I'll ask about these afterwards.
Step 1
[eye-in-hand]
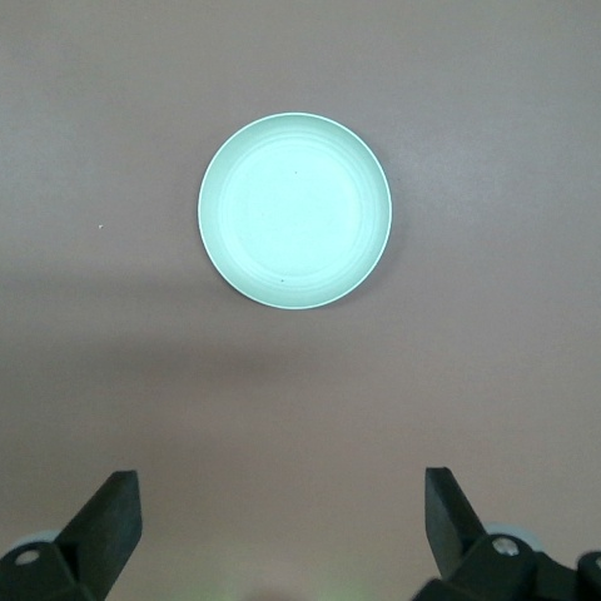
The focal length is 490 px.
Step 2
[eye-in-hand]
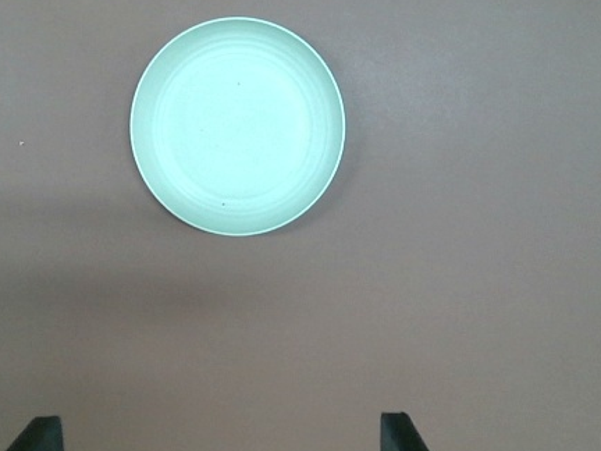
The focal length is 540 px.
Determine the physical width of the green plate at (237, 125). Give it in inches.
8.9
